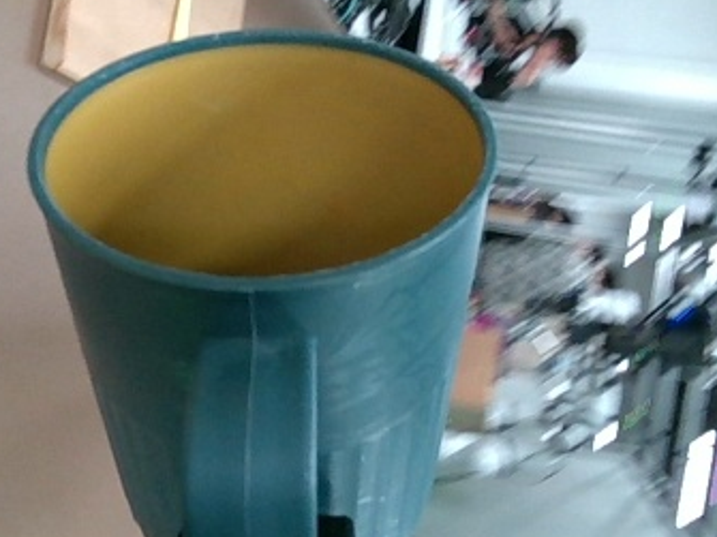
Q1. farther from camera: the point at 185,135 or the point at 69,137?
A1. The point at 185,135

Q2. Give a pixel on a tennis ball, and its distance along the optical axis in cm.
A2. This photo doesn't show any tennis ball.

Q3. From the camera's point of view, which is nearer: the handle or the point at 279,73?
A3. The handle

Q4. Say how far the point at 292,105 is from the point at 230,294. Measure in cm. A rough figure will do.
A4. 7 cm

